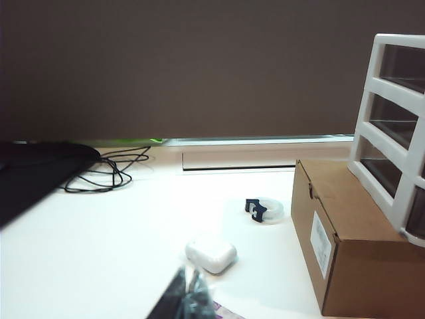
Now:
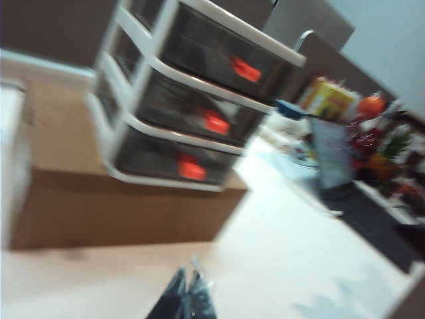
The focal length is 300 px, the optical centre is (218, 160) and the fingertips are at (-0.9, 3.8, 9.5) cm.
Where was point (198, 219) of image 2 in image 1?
out of view
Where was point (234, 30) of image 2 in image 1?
out of view
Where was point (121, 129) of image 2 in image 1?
[410, 193]
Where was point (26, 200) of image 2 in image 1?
[330, 269]
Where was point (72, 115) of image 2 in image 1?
[346, 185]
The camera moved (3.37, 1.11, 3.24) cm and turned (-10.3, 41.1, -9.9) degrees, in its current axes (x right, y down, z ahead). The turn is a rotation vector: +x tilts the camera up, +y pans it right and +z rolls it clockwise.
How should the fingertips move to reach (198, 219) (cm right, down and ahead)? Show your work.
Match in image 1: out of view, so can't triangulate
Estimated depth ≈ 35.7 cm
Right of the camera = (x − centre x) × depth / focal length = (198 − 218) × 35.7 / 300 = -2.4 cm
Down from the camera = (y − centre y) × depth / focal length = (219 − 160) × 35.7 / 300 = 7.0 cm
From the fingertips = (right, down, depth) − fingertips = (-2.4, 7.0, 35.7) − (-0.9, 3.8, 9.5) = (-1.5, 3.2, 26.2) cm
Between the fingers? no
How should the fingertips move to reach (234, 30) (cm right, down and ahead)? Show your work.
Match in image 1: out of view, so can't triangulate
Estimated depth ≈ 22.8 cm
Right of the camera = (x − centre x) × depth / focal length = (234 − 218) × 22.8 / 300 = 1.2 cm
Down from the camera = (y − centre y) × depth / focal length = (30 − 160) × 22.8 / 300 = -9.9 cm
From the fingertips = (right, down, depth) − fingertips = (1.2, -9.9, 22.8) − (-0.9, 3.8, 9.5) = (2.1, -13.7, 13.3) cm
Between the fingers? no
